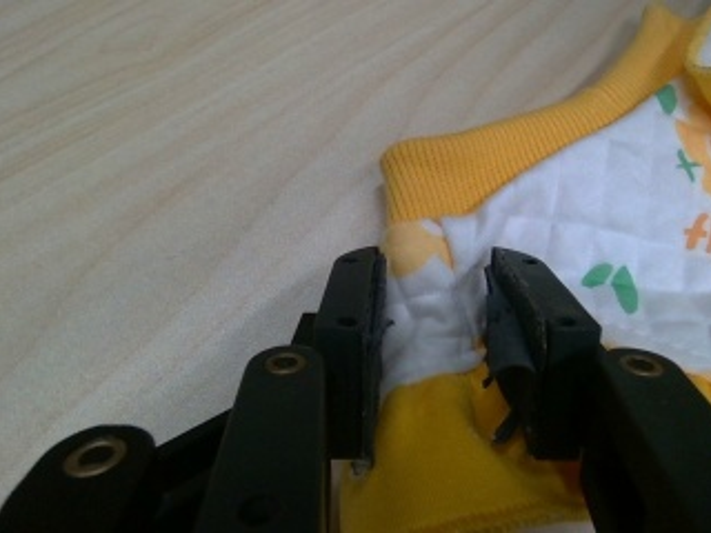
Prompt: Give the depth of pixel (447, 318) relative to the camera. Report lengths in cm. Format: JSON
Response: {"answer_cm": 9.2}

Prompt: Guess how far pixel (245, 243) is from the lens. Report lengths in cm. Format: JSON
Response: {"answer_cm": 12.1}

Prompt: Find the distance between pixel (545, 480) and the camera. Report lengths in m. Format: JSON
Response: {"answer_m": 0.073}

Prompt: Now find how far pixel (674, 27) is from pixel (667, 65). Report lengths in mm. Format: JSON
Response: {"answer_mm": 18}

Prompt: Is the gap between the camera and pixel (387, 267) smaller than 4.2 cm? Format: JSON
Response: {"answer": false}

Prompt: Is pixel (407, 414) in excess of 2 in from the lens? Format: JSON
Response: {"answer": true}

